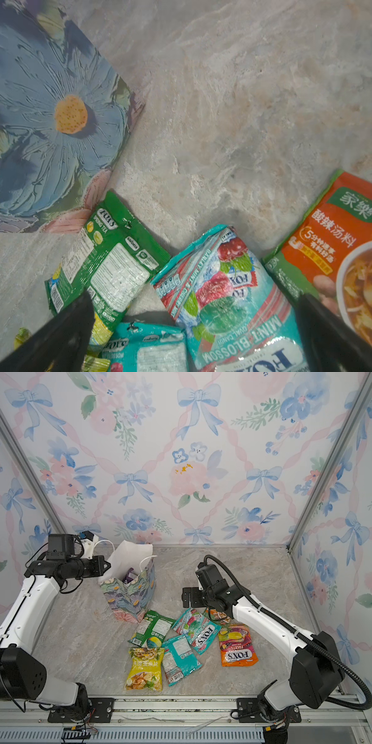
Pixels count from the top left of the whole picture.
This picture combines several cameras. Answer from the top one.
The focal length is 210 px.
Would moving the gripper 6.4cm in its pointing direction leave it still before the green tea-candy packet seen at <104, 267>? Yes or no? yes
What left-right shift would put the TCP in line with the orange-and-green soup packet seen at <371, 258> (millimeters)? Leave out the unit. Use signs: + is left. -167
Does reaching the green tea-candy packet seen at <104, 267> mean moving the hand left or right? left
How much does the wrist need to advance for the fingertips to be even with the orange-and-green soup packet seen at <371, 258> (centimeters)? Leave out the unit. 8.3
